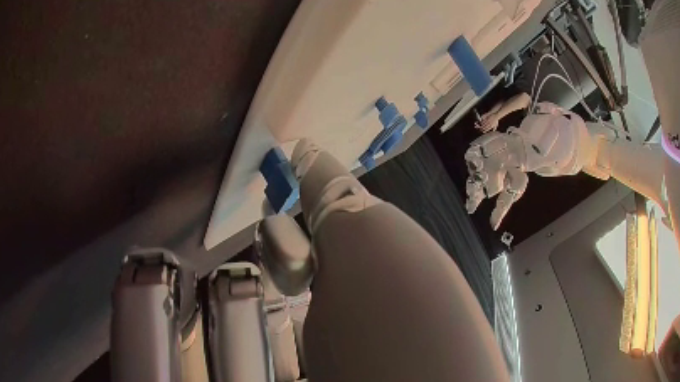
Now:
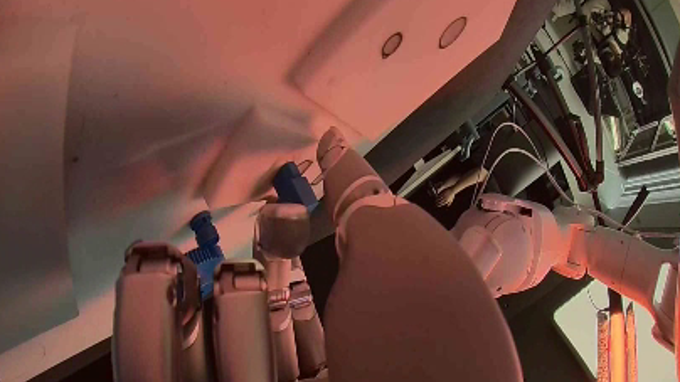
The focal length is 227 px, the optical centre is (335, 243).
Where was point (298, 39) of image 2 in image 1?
[480, 29]
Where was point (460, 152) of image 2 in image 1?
[504, 78]
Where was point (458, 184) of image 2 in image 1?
[502, 110]
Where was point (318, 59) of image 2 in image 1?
[482, 35]
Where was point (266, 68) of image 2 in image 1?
[470, 37]
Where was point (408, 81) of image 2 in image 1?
[497, 38]
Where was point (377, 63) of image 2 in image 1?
[494, 35]
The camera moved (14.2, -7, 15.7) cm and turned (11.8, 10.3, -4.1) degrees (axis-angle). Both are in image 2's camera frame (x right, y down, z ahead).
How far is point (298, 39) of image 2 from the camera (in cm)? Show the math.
In image 1: (480, 29)
Lens distortion: too large to triangulate
Estimated depth: about 6.9 cm
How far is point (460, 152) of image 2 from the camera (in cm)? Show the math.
In image 1: (504, 78)
Lens distortion: too large to triangulate
Estimated depth: about 125.9 cm
